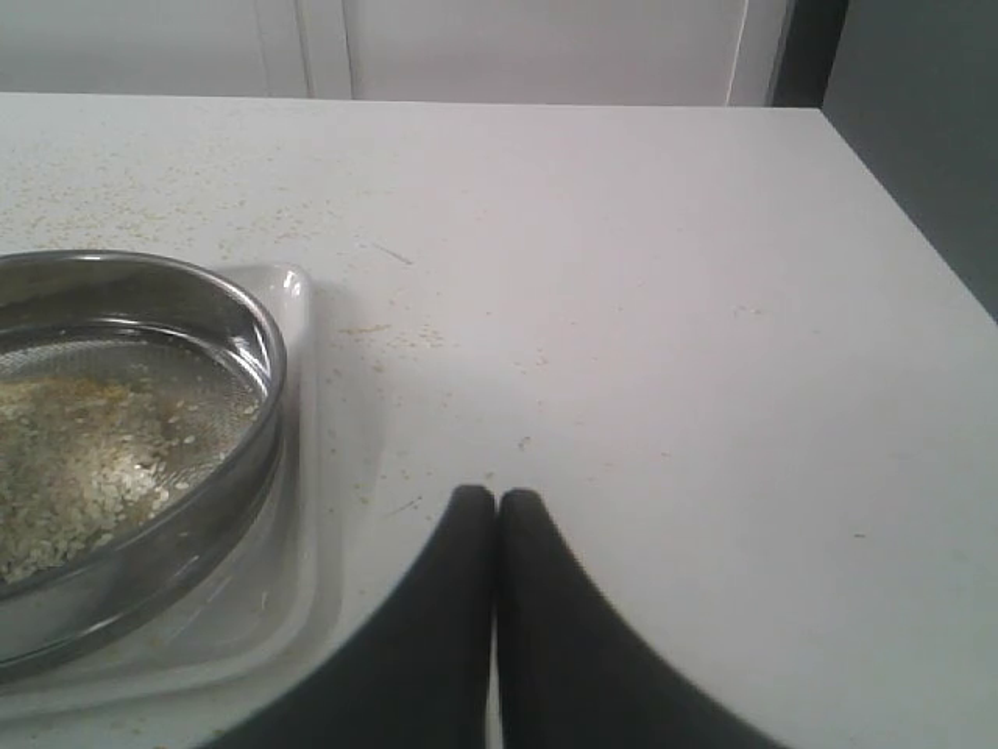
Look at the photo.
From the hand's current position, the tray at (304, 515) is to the left.
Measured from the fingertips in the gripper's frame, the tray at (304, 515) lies 7.8 cm to the left, 10.9 cm down and 17.6 cm forward.
